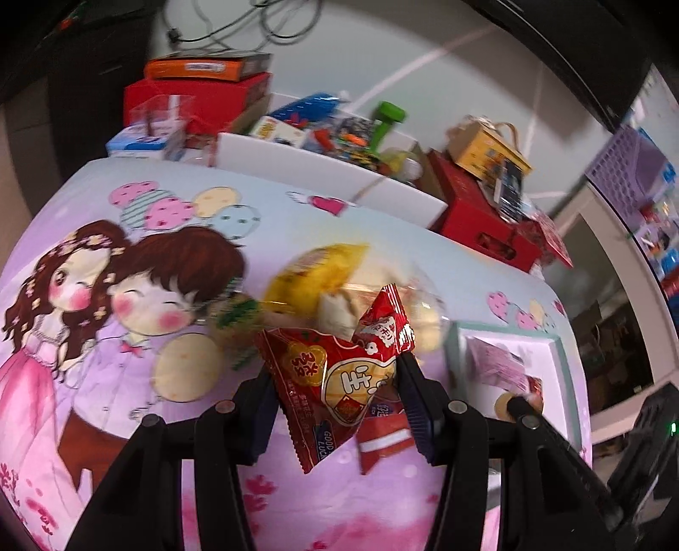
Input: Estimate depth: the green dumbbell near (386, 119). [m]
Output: Maybe 0.527 m.
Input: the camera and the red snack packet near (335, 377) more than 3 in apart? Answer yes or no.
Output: yes
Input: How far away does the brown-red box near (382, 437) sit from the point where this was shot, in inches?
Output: I'd say 7.6 in.
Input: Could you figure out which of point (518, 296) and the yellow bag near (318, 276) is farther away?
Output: It's point (518, 296).
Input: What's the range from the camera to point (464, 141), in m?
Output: About 0.524 m from the camera.
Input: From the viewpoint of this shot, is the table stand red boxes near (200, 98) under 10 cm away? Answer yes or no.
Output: no
